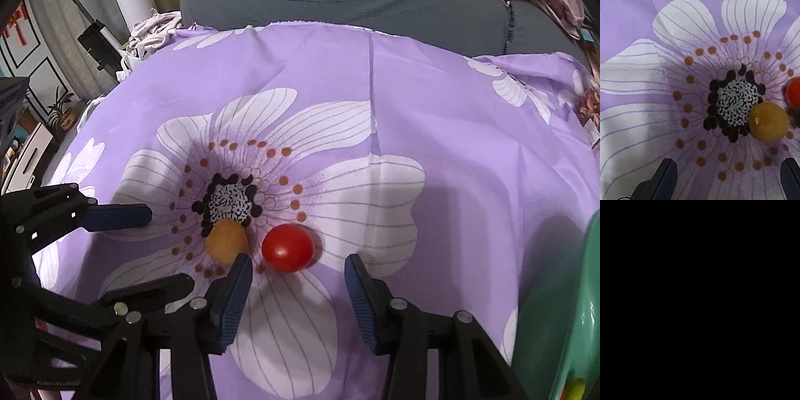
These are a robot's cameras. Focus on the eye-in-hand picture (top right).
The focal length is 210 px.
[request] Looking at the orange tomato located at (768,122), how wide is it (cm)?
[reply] Probably around 2.7 cm.
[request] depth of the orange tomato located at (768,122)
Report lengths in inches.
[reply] Around 5.1 in.
